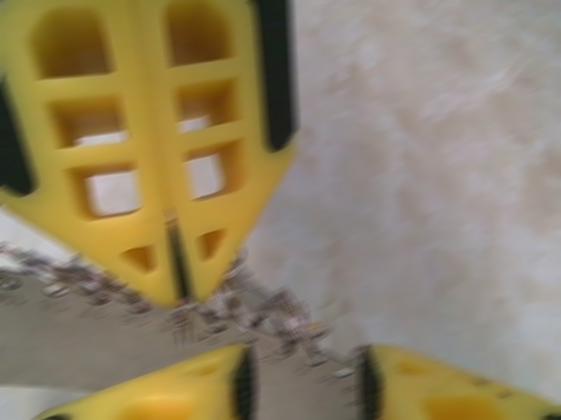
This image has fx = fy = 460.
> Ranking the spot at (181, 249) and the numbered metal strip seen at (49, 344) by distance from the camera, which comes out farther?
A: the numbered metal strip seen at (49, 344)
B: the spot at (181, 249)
A
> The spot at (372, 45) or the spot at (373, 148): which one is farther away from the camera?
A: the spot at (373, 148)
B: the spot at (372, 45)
B
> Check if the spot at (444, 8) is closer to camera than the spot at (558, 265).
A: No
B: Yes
A
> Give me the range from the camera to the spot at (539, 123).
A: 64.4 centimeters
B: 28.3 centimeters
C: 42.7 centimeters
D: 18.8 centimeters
C
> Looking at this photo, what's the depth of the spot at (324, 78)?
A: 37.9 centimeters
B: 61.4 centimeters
A
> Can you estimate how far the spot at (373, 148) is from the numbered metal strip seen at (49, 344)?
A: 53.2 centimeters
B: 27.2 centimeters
B
